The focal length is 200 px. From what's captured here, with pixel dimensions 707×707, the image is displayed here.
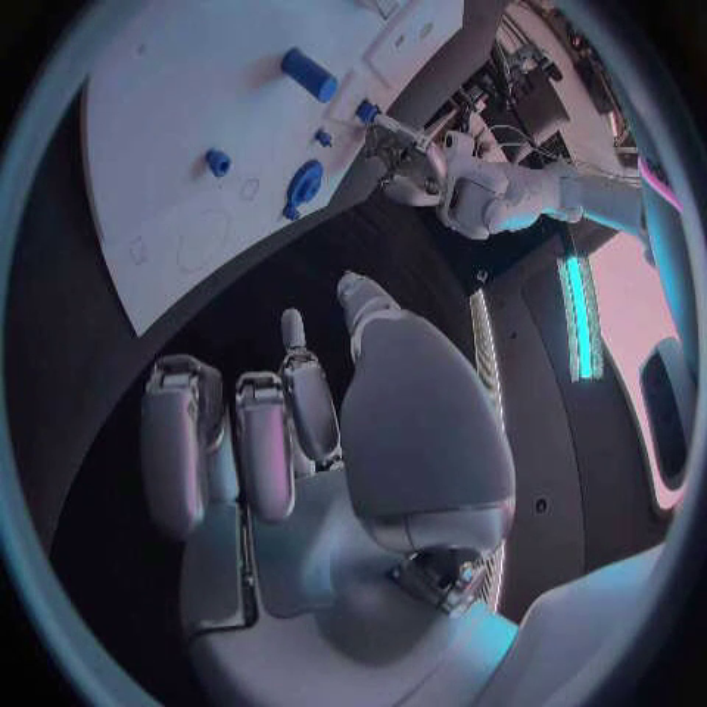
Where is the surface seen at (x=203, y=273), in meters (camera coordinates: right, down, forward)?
(-0.169, -0.074, 0.188)

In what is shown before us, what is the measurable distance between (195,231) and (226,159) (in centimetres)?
7.6

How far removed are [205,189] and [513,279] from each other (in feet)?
11.161

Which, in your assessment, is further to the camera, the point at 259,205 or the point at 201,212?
the point at 259,205

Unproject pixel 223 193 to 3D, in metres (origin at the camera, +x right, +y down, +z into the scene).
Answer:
(-0.112, -0.112, 0.134)

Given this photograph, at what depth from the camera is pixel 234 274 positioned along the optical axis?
0.942ft

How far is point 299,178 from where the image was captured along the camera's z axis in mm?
213

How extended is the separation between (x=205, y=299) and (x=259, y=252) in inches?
4.61

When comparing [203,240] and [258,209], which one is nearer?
[203,240]

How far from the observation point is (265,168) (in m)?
0.158

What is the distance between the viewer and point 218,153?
3.36 inches

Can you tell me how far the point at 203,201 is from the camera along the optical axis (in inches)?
4.71

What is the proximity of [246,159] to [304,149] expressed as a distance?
0.087 meters

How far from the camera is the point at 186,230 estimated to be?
0.401 ft

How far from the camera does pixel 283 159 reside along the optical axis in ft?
0.555

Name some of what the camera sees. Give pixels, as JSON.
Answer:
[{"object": "board", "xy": [164, 134]}]

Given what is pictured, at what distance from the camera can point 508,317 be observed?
7.076 ft
